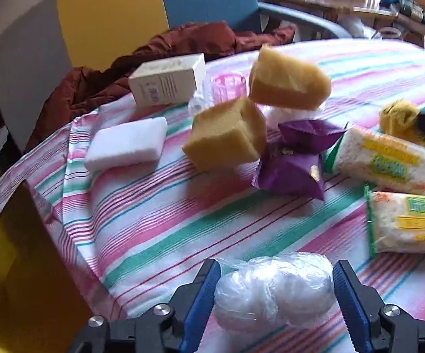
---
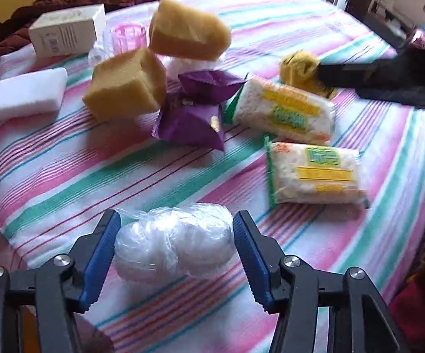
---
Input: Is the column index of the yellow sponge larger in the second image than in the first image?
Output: no
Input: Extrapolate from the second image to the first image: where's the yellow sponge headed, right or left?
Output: right
